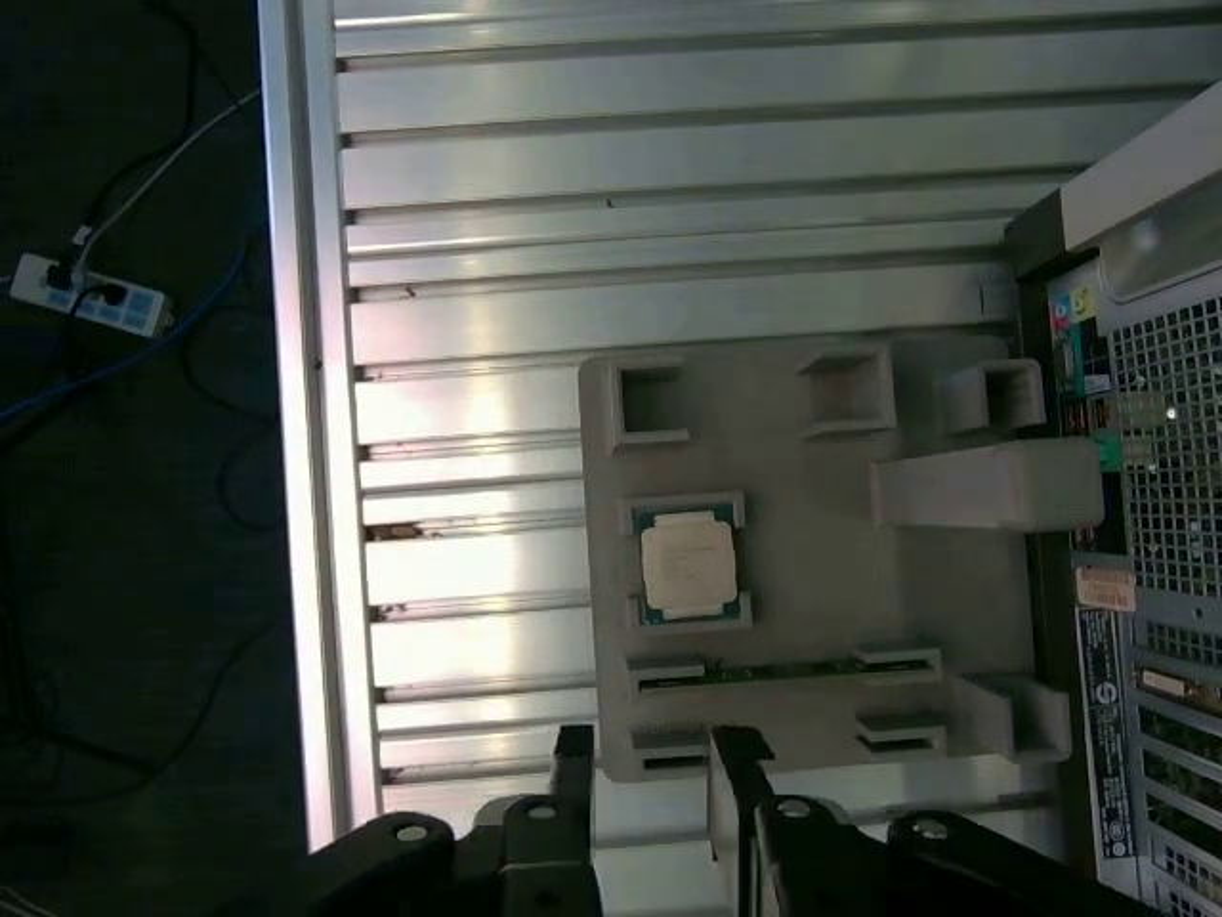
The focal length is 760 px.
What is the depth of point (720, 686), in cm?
34.9
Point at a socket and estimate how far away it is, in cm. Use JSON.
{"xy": [142, 314], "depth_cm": 115.6}
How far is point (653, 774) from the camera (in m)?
0.34
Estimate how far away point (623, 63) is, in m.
0.38
